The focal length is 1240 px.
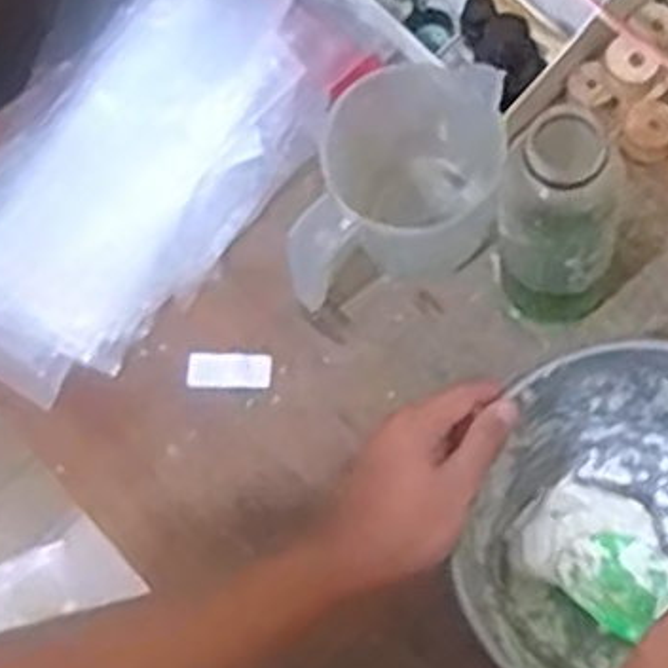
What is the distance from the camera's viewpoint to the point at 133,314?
0.77 meters

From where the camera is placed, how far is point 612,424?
702 mm

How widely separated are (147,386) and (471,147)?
0.25 m

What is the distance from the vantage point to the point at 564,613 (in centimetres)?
68.9

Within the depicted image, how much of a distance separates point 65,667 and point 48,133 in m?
0.43

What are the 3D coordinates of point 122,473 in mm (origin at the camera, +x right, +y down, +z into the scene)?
(-123, 82, 743)

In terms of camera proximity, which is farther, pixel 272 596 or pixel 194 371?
pixel 194 371

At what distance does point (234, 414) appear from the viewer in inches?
29.58

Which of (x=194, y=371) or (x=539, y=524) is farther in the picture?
(x=194, y=371)

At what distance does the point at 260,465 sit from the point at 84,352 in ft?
0.42

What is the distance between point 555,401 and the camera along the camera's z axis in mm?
680

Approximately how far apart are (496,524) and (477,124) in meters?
0.26

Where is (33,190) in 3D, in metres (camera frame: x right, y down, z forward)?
(-0.188, -0.090, 0.805)

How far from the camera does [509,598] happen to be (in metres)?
0.69

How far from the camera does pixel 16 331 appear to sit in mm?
771

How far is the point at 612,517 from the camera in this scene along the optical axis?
2.240 ft

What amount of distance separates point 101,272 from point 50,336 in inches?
1.97

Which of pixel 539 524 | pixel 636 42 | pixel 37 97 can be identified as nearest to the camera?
pixel 539 524

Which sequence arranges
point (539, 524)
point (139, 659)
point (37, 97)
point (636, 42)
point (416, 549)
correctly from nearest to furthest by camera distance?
point (139, 659), point (416, 549), point (539, 524), point (636, 42), point (37, 97)

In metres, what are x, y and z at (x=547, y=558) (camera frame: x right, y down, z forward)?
(0.117, 0.124, 0.672)

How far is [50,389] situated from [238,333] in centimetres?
11.7

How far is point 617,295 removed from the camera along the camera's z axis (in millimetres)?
747

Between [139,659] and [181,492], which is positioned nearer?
[139,659]
